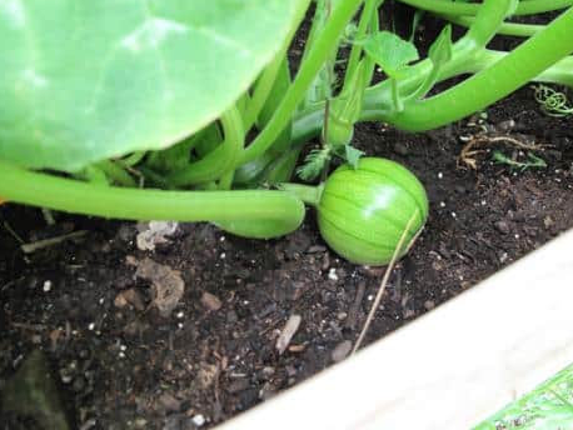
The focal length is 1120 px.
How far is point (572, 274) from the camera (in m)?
0.655
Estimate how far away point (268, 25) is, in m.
0.517
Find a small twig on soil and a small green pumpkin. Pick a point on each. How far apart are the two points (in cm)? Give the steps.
Small twig on soil: at (385, 280), depth ≈ 81.1 cm
Small green pumpkin: at (372, 210), depth ≈ 79.3 cm
Gap in the image plane ≈ 5.2 cm
Depth gap = 81.1 - 79.3 = 1.8 cm
Straight-line distance = √(gap in the image plane² + depth gap²) = √(5.2² + 1.8²) = 5.5 cm
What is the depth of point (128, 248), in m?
0.808
